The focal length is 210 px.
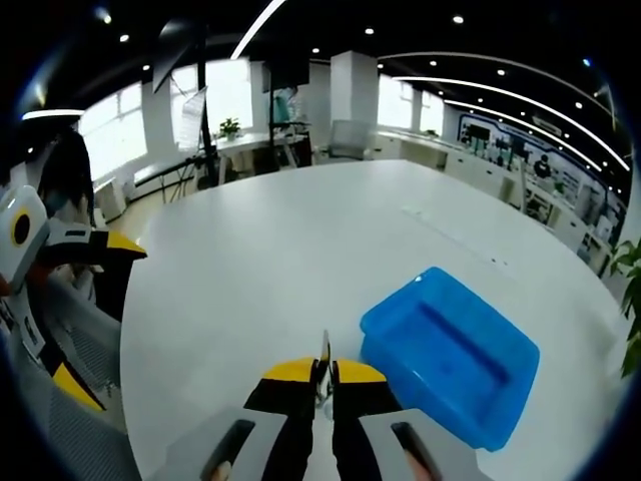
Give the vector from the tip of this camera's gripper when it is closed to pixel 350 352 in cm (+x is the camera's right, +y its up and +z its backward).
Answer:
(2.2, -3.5, -6.9)

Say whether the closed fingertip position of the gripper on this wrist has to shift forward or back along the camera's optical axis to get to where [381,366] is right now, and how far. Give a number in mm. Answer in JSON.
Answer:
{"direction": "forward", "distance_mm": 40}

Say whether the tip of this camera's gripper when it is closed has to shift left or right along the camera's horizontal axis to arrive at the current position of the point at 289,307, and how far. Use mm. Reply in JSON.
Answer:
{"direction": "left", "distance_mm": 43}

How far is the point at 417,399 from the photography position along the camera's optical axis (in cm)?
13.5

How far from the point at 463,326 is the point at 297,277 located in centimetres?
21.7

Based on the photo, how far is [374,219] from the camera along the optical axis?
1.363 ft

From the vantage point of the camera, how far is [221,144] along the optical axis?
1936 millimetres

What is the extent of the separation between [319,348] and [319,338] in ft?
0.039

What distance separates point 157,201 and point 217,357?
3740mm

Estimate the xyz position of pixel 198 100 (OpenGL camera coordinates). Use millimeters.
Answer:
(-424, 526, -481)

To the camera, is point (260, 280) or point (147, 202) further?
point (147, 202)

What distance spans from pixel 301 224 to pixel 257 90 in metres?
4.584

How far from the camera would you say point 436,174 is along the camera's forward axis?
31.44 inches

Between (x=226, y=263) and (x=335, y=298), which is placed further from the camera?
(x=226, y=263)

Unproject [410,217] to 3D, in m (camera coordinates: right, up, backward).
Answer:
(0.189, 0.081, -0.430)

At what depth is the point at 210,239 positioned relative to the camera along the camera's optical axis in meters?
0.351

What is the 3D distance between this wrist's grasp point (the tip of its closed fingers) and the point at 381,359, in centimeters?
6.3

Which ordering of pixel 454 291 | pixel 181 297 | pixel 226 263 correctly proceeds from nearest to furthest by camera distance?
pixel 454 291
pixel 181 297
pixel 226 263

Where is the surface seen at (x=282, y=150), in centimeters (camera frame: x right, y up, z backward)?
(-43.6, 112.6, -206.0)

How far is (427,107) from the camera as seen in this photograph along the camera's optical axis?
4.065 meters

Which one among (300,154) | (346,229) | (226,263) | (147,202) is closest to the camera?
(226,263)

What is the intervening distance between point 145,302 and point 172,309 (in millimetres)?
61

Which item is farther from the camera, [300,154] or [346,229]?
[300,154]

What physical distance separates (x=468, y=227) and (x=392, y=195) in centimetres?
21.9

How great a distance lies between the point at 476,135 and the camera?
3.230 m

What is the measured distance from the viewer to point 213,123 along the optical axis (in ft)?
10.448

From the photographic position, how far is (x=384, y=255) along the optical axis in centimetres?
32.3
